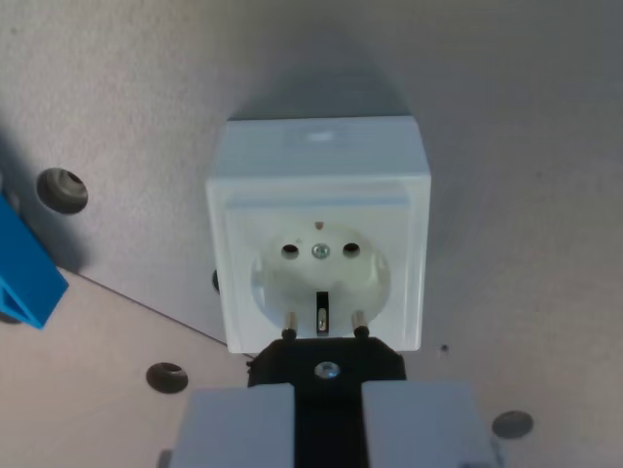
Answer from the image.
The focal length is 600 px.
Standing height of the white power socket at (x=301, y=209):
4.8 cm
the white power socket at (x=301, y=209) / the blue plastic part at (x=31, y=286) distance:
10.5 cm
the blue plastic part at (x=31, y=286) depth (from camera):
20.5 cm
